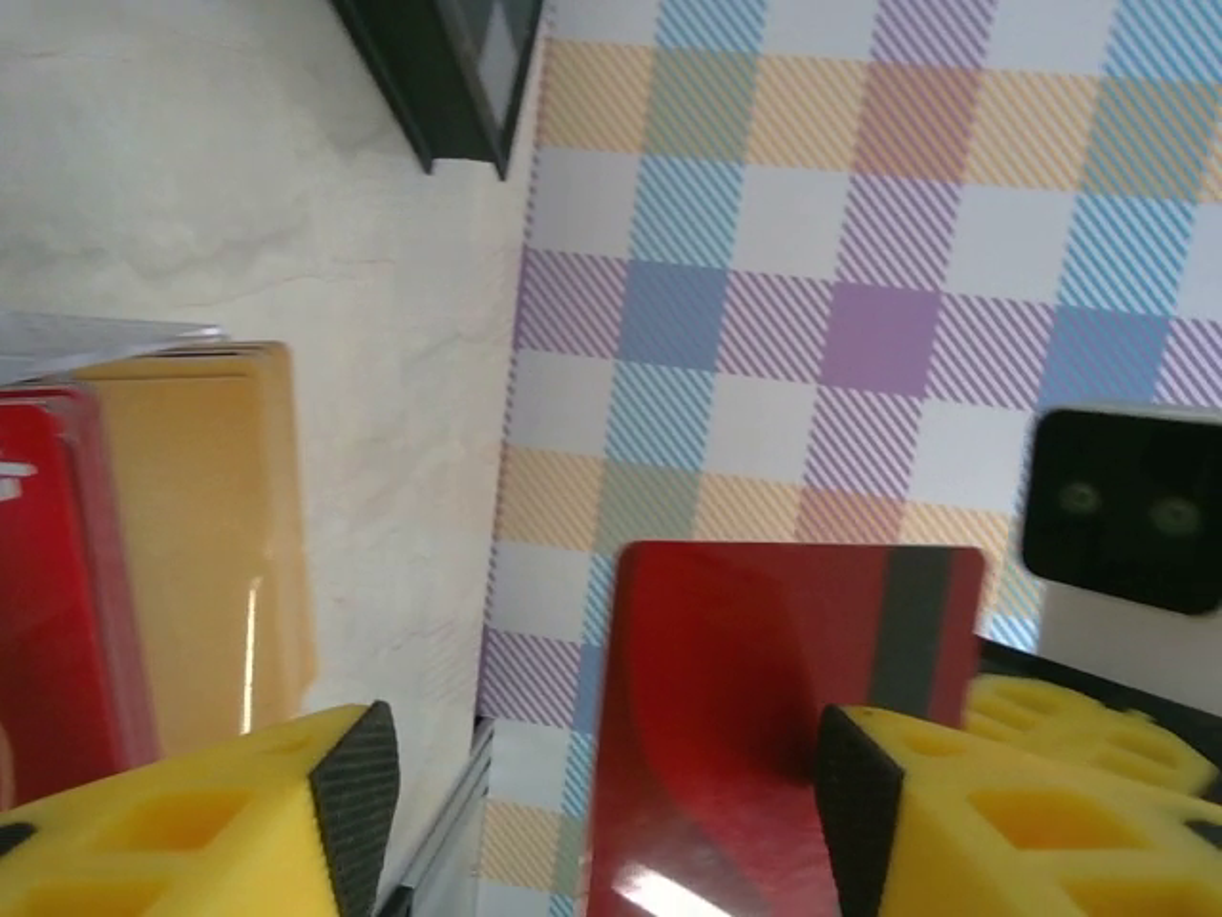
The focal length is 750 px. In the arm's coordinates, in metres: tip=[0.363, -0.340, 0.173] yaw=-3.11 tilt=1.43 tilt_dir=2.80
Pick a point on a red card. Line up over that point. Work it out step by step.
Red card: pixel (736, 639)
Spot straight below the gripper: (606, 744)
Gap right in the picture ~ 0.009 m
Gap up in the picture ~ 0.014 m
Picture right, in the arm's axes = (cos(yaw), sin(yaw)) = (cos(-3.11), sin(-3.11)) = (-1.000, -0.032)
Picture up, in the arm's axes = (-sin(yaw), cos(yaw)) = (0.032, -1.000)
Move = gap right * picture right + gap up * picture up = 0.009 * (-1.000, -0.032) + 0.014 * (0.032, -1.000) = (-0.009, -0.014) m
Goal = tip + move = (0.363, -0.340) + (-0.009, -0.014) = (0.354, -0.354) m
Distance to move = sqrt((-0.009)**2 + (-0.014)**2) = 0.017 m
Lined up already (within 0.02 m)? 0.017 < 0.02, so yes
